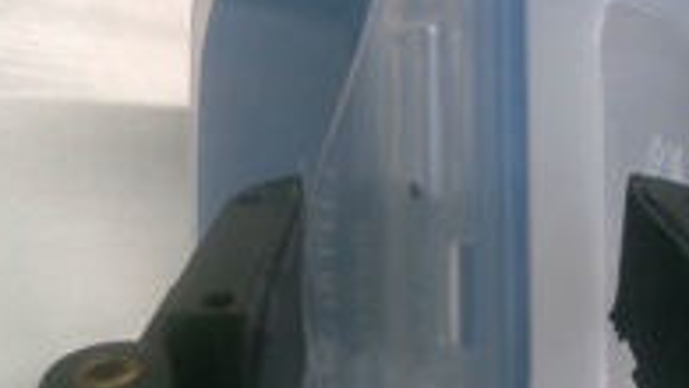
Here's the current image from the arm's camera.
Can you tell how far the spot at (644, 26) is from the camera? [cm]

16.6 centimetres

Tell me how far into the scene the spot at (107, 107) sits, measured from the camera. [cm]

17.8 centimetres

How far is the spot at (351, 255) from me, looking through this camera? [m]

0.105 metres

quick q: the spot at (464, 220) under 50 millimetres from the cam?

no

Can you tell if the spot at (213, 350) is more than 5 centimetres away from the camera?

yes

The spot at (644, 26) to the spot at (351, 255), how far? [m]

0.101 metres

